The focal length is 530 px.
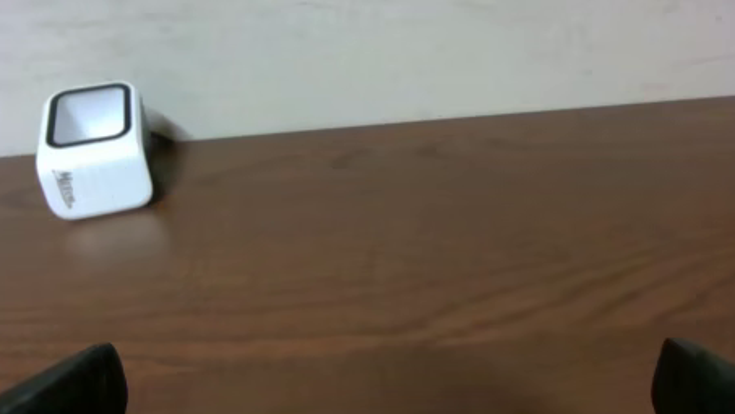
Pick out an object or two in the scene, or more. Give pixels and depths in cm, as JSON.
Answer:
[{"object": "scanner", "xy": [93, 153], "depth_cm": 44.9}]

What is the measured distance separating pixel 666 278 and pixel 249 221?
0.319 metres

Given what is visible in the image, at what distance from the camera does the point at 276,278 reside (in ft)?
1.251

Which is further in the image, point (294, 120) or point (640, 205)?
point (294, 120)

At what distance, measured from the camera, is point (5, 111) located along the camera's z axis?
580mm

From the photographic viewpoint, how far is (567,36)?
21.93 inches

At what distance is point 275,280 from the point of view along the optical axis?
1.246 feet

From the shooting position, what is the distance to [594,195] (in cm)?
44.1

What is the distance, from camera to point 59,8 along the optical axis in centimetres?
52.8

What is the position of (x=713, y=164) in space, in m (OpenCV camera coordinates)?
(0.317, -0.039, 0.471)

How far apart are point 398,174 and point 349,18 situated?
17.6 cm

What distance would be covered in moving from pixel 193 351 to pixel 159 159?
301 mm

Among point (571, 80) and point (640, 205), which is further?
point (571, 80)

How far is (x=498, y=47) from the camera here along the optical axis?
22.09 inches

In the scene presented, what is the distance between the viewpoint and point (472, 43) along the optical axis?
558 mm

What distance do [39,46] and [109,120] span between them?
0.151 metres

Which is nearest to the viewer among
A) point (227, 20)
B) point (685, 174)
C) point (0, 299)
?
point (0, 299)

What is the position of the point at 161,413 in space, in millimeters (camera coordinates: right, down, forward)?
(-112, 112, 290)
